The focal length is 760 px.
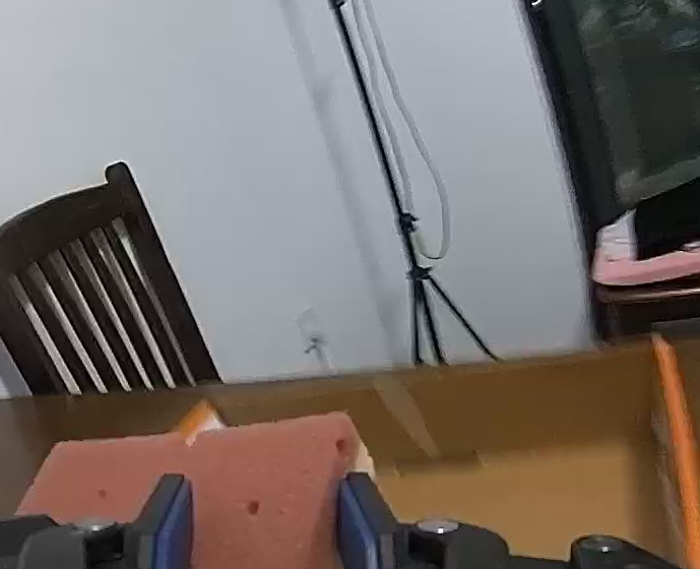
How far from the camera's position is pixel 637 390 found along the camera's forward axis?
0.423 metres

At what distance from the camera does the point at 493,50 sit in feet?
5.767

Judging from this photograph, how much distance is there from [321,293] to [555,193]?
0.637 metres

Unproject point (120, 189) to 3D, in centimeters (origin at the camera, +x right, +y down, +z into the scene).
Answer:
(-38.3, -16.2, 122.7)

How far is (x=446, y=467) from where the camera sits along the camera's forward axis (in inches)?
18.98

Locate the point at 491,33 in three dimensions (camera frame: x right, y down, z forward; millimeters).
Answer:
(349, -604, 1742)

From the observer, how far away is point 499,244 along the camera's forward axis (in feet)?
6.279

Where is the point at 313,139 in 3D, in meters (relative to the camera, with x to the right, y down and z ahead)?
(-0.092, -0.377, 1.955)

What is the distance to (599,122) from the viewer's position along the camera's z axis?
1815 millimetres

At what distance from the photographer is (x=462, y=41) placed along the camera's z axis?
1767 mm

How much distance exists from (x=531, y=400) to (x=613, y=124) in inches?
62.02

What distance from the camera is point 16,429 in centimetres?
80.9

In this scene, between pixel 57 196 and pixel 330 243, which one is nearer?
pixel 57 196

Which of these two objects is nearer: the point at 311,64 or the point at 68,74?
the point at 68,74

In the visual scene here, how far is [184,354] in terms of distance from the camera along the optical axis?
128.5 cm

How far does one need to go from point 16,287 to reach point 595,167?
55.96 inches

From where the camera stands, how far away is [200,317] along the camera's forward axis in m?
1.445

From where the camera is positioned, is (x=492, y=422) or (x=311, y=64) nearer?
(x=492, y=422)

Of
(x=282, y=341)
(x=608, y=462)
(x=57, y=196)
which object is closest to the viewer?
(x=608, y=462)

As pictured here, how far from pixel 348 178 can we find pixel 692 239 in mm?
918

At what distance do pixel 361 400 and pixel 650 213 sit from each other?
1285 millimetres

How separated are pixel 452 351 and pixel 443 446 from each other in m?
1.544

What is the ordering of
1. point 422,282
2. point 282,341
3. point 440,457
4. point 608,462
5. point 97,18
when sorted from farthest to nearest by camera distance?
point 422,282 → point 282,341 → point 97,18 → point 440,457 → point 608,462
